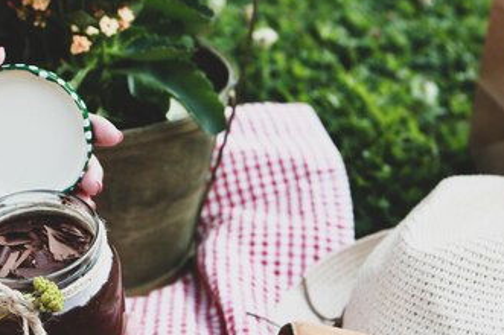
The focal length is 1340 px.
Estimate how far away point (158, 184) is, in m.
0.792
